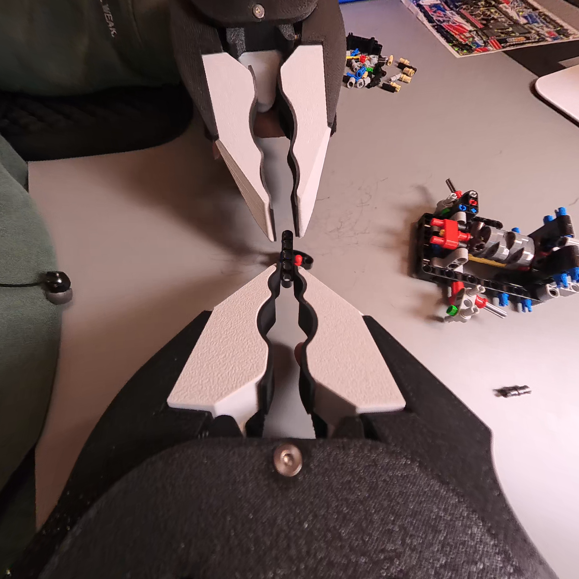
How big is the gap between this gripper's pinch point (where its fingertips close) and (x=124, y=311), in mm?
120

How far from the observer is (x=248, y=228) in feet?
0.653

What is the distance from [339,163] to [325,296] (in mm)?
177

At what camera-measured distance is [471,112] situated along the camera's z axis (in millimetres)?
263

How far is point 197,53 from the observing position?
12.8cm

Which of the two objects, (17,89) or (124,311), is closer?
(124,311)

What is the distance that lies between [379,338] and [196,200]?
19.2cm

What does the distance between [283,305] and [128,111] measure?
234mm

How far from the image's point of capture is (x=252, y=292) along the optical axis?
0.107 m

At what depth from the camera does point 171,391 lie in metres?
0.067

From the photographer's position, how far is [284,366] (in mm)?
156

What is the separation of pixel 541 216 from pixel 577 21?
408mm

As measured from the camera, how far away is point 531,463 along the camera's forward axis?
0.137 metres

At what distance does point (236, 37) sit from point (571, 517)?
310 millimetres

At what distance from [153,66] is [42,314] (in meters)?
0.222

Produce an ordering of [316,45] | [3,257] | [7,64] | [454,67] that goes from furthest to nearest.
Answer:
[454,67] > [7,64] > [3,257] > [316,45]

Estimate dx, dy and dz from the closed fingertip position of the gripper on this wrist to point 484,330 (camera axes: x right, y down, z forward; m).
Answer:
(0.135, 0.043, 0.015)

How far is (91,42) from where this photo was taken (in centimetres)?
19.7

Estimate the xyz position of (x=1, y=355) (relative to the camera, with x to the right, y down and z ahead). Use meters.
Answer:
(-0.154, 0.035, 0.130)

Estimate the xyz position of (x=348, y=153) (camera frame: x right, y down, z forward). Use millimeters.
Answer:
(57, -132, 235)

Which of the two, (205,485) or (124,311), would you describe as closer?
(205,485)

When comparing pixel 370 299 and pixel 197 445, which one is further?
pixel 370 299

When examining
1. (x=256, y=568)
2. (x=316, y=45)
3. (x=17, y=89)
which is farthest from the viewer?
(x=17, y=89)

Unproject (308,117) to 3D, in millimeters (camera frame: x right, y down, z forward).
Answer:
(11, -98, 139)

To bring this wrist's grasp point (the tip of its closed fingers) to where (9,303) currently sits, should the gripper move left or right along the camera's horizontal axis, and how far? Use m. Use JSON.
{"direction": "left", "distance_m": 0.165}

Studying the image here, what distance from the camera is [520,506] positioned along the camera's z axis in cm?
12.9

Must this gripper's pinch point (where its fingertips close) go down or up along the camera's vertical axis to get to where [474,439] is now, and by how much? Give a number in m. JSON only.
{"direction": "down", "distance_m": 0.050}
